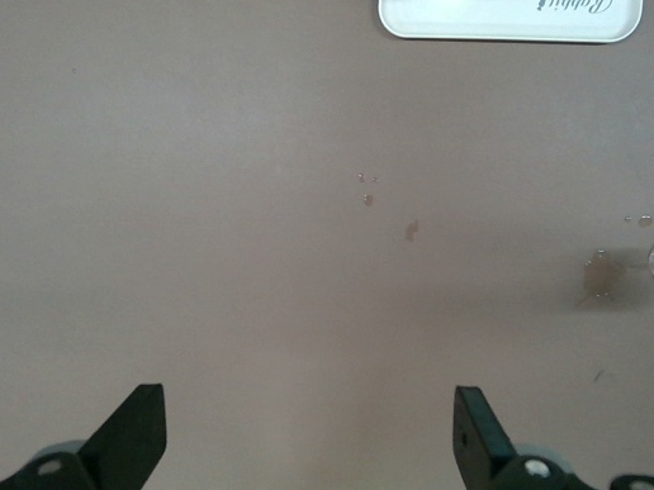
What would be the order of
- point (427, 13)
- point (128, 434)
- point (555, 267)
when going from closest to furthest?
point (128, 434)
point (427, 13)
point (555, 267)

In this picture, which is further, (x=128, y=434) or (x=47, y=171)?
(x=47, y=171)

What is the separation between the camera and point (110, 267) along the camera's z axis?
657 mm

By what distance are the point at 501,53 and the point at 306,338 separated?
17.11 inches

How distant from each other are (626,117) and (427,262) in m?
0.300

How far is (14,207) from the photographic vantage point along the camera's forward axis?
0.652 m

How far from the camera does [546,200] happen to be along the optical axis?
605mm

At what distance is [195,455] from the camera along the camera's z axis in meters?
0.695

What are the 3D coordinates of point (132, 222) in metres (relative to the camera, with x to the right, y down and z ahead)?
(-0.253, -0.030, 0.645)

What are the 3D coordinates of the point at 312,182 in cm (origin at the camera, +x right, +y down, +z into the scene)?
(-1.8, -7.9, 62.1)

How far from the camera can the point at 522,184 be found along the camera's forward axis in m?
0.604

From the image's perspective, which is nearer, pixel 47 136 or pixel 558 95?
pixel 558 95

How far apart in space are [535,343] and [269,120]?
0.447m

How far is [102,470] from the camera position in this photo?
4.63 inches

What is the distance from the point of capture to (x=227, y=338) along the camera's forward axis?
66.3 centimetres

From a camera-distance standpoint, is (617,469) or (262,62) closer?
(262,62)

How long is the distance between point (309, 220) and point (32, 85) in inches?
15.46

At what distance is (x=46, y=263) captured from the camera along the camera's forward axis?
662mm

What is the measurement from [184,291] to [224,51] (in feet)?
1.025

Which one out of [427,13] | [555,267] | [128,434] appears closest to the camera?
[128,434]

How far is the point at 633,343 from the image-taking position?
62.8cm

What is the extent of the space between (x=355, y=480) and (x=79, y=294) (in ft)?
1.489

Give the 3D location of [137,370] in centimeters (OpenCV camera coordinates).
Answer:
(-25.8, 17.1, 67.9)
